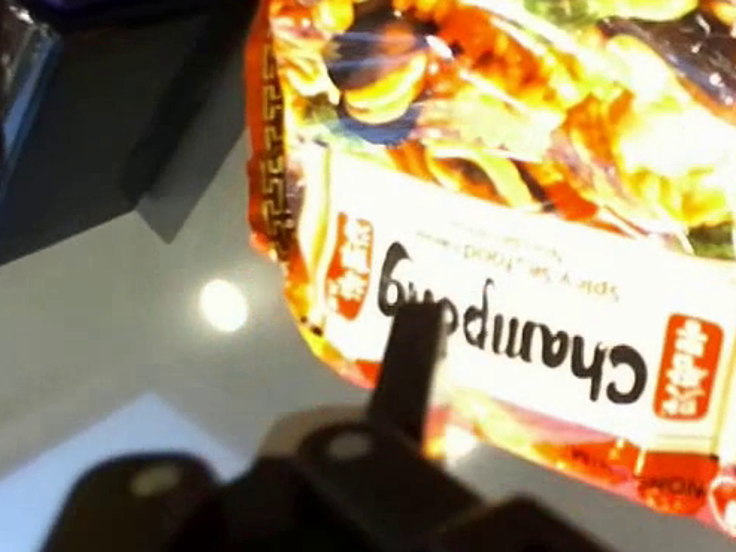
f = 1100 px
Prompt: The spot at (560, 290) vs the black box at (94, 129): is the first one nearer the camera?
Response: yes

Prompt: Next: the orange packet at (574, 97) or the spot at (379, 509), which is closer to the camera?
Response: the spot at (379, 509)

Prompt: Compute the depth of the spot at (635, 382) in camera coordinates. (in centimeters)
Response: 24.7 cm

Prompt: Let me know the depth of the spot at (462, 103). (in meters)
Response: 0.251 m

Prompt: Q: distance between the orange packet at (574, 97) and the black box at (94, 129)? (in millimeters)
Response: 146 mm

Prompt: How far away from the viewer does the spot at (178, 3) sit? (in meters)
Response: 0.299 m

